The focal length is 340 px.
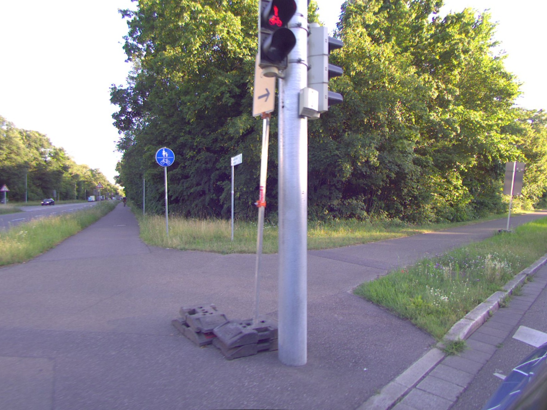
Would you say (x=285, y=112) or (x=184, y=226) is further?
(x=184, y=226)

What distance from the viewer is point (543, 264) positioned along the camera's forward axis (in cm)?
848

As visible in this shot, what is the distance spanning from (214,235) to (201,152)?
324 inches

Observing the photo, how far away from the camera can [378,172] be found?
15.5 metres

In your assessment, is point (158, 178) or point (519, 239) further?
point (158, 178)

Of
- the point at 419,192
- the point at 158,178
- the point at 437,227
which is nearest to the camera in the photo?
the point at 437,227

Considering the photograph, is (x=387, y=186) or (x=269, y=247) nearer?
(x=269, y=247)

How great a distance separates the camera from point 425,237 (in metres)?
12.9

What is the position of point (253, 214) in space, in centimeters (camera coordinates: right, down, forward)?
(-98, 42, 1653)

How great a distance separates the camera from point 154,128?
20.3 metres

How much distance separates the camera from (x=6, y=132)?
68.2 m

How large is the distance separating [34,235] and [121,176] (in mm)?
33036

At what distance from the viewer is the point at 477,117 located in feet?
65.0

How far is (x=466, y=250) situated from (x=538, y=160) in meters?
37.7

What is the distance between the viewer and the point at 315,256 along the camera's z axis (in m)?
8.55

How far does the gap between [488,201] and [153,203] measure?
25169 millimetres

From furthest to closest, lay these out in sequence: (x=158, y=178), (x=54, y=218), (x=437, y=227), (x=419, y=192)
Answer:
(x=158, y=178) → (x=419, y=192) → (x=437, y=227) → (x=54, y=218)

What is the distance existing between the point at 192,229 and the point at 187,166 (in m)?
9.09

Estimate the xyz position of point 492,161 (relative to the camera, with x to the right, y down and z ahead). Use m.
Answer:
(13.83, -2.67, 22.43)

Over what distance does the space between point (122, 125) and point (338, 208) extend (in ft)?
56.6

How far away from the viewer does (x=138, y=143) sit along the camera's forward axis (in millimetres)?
21226

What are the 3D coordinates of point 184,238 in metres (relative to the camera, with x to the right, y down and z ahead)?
(-2.68, 0.97, 10.04)

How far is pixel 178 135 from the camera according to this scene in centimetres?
1979
